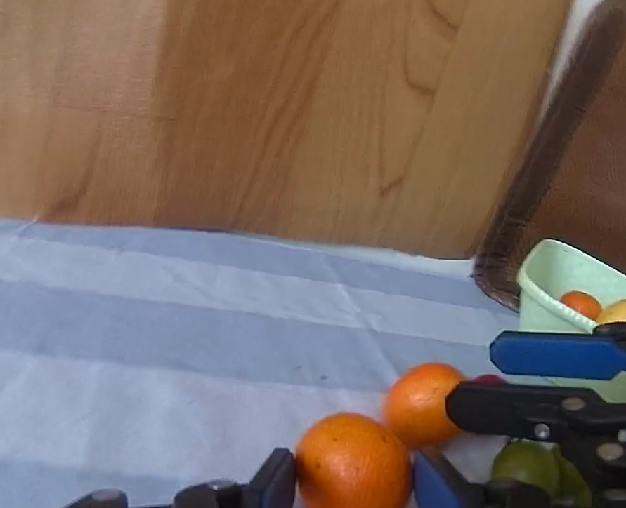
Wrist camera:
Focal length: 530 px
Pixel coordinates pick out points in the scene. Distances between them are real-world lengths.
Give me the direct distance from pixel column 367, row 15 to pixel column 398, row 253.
About 19.7 cm.

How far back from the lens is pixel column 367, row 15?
About 33.6 cm.

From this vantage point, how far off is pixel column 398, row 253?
About 43.4 cm.

